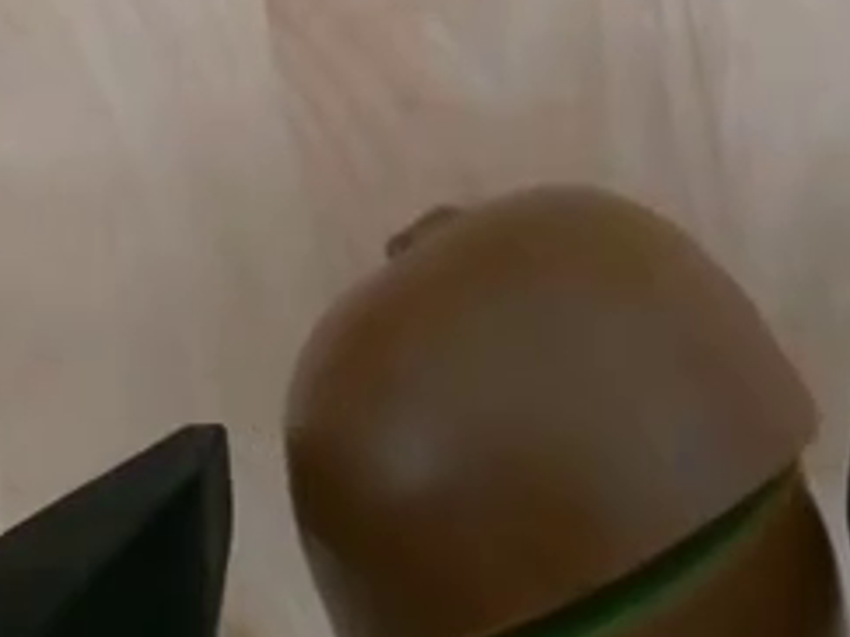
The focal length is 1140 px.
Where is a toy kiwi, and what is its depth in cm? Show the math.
Position in the image: (550, 414)
Opposite edges: (317, 583), (817, 518)
Span in pixels = √((817 − 317)² + (583 − 518)²) = 504 px
Real span ≈ 4.5 cm
Distance = focal length × real span ÷ span in pixels = 1140 × 4.5 ÷ 504 = 10.2 cm
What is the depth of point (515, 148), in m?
0.130
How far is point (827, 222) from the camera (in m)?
0.128
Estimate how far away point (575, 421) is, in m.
0.093
